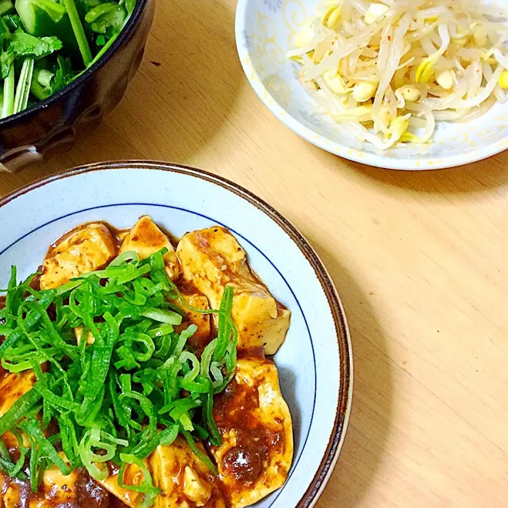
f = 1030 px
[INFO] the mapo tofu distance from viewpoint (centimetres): 33.7
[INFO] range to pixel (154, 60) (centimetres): 42.5
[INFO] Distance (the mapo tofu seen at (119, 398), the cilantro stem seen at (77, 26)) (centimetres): 13.7
